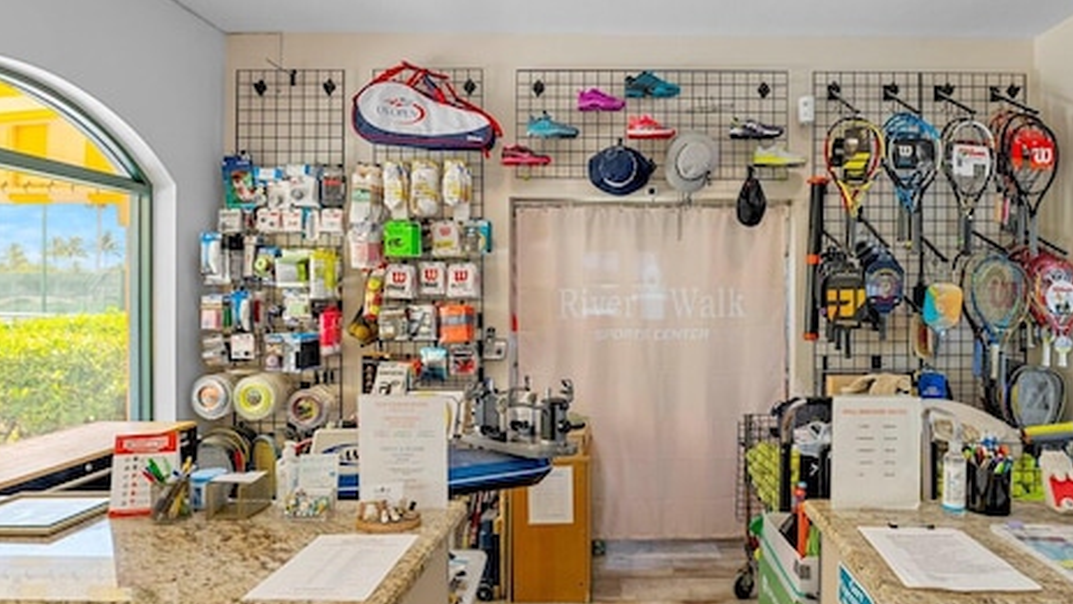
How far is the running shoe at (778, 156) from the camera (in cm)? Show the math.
Edge pixels: (751, 157), (804, 158)
Physical size across the line of sight ≈ 27.0 cm
Apparent size = sqrt((804 - 751)^2 + (158 - 157)^2) = 53 px
Focal length ≈ 640 px
Depth = focal length * physical size / apparent size = 640 * 27.0 / 53 = 326.0 cm
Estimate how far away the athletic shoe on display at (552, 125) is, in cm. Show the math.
Edge pixels: (525, 129), (578, 129)
Physical size across the line of sight ≈ 27.2 cm
Apparent size = 578 - 525 = 53 px
Depth = focal length * physical size / apparent size = 640 * 27.2 / 53 = 328.5 cm
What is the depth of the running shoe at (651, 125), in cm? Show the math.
Edge pixels: (625, 131), (676, 131)
Physical size across the line of sight ≈ 26.2 cm
Apparent size = 676 - 625 = 51 px
Depth = focal length * physical size / apparent size = 640 * 26.2 / 51 = 328.8 cm
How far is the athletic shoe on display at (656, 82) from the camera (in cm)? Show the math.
Edge pixels: (624, 85), (680, 86)
Physical size across the line of sight ≈ 29.3 cm
Apparent size = sqrt((680 - 624)^2 + (86 - 85)^2) = 56 px
Depth = focal length * physical size / apparent size = 640 * 29.3 / 56 = 334.9 cm
